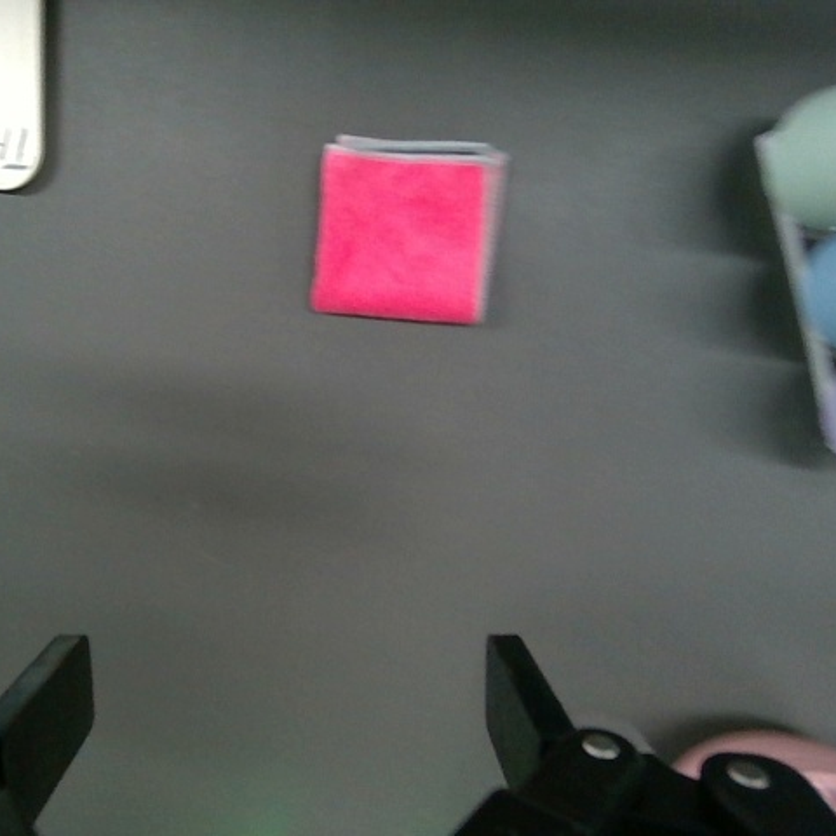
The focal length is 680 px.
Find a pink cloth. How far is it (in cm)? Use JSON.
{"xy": [406, 232], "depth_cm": 47.1}
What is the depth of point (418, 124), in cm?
46.8
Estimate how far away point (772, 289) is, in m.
0.45
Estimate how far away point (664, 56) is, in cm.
43.2
